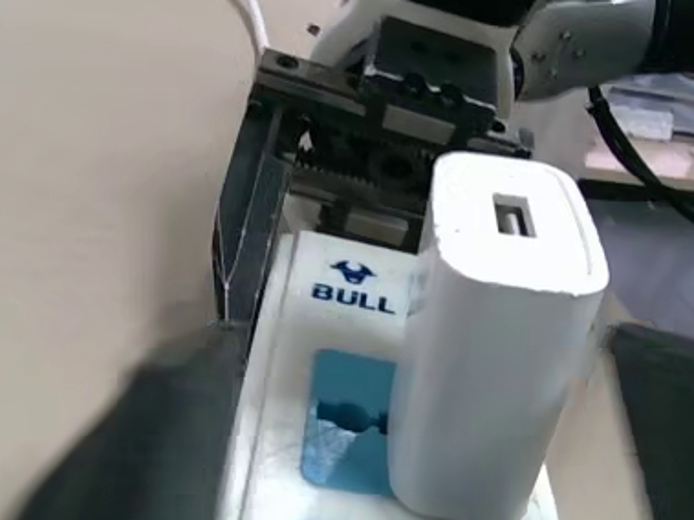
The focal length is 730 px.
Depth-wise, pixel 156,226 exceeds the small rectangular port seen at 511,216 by 142 mm.
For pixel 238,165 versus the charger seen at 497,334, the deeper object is pixel 238,165.
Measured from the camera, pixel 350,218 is 213 mm away.
